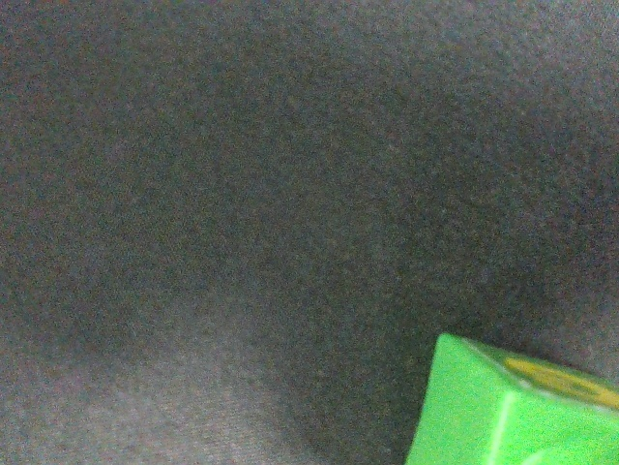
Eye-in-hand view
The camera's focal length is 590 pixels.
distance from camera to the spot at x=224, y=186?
10.7 cm
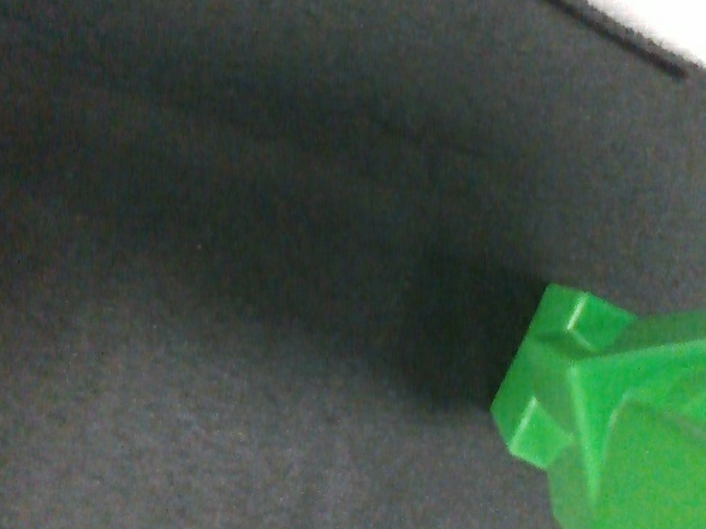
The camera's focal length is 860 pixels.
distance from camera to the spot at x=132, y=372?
19.0 cm
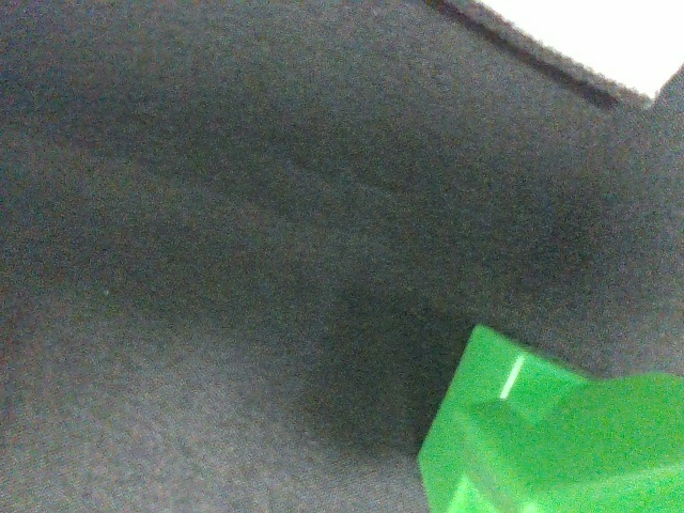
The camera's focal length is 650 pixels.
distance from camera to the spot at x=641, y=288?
13.3 cm
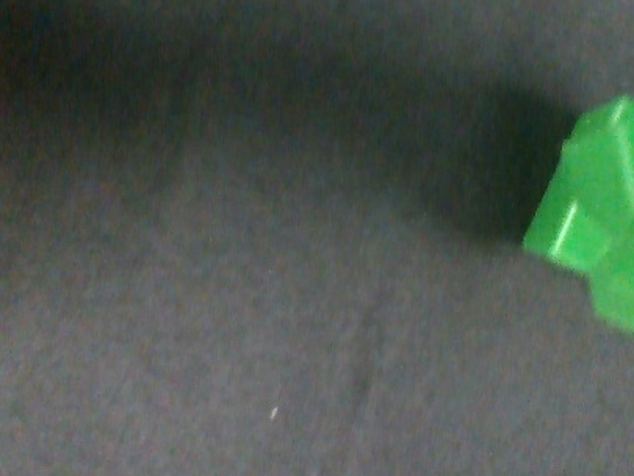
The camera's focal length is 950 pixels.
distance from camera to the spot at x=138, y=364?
20.7 cm
